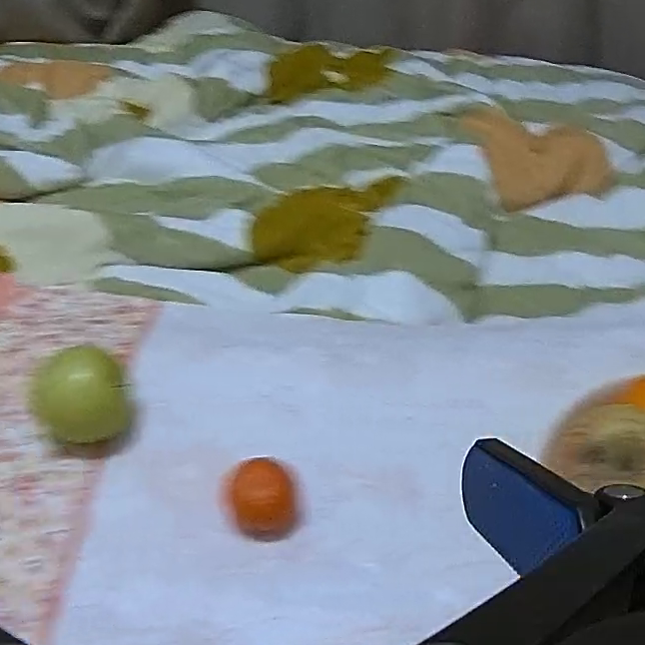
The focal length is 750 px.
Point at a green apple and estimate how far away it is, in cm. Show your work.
Position in the image: (80, 401)
Edges: (68, 348), (89, 444)
Size in the image = sqrt((89 - 68)**2 + (444 - 348)**2) = 98 px
Real size ~ 5.3 cm
Depth = focal length * real size / size in the image = 750 * 5.3 / 98 = 40.6 cm
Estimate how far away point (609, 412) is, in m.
0.314
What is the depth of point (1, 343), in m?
0.487
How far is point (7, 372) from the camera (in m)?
0.460
